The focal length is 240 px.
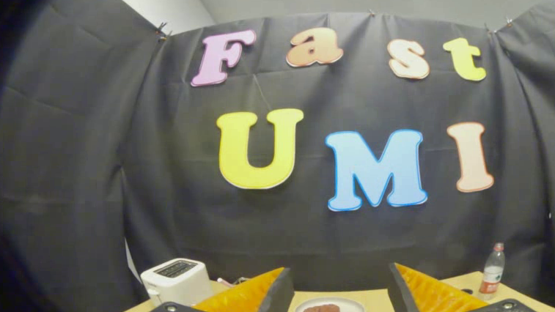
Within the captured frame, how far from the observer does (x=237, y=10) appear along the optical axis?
7.098 ft

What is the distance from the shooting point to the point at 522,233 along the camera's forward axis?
466 mm

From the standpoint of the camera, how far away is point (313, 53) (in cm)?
93.3

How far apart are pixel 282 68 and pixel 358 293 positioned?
104.5 centimetres

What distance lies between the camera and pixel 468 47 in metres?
0.773

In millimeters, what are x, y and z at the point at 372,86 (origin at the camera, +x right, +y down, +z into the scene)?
(368, -321, 848)

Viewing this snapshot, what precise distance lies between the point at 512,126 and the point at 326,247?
0.970m

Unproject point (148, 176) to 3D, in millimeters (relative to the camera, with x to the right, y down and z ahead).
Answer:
(-604, 106, 960)

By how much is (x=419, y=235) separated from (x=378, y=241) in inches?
6.28

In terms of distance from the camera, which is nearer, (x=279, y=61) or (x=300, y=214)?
(x=300, y=214)

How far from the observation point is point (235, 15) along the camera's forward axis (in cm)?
223.5

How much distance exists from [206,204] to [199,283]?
36.0cm

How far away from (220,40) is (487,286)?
1.585m

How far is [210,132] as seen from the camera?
36.90 inches

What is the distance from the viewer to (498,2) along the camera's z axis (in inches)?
39.96

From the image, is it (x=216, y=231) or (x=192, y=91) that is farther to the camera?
(x=192, y=91)

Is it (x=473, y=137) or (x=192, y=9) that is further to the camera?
(x=192, y=9)

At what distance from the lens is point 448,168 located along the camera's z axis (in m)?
0.715

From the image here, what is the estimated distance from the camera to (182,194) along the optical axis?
0.915 m

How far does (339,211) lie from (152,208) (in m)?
0.805

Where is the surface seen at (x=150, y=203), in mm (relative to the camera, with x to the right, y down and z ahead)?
(-592, 238, 936)

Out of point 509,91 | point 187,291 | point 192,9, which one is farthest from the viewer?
point 192,9

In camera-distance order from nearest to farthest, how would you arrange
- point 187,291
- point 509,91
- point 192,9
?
point 187,291, point 509,91, point 192,9
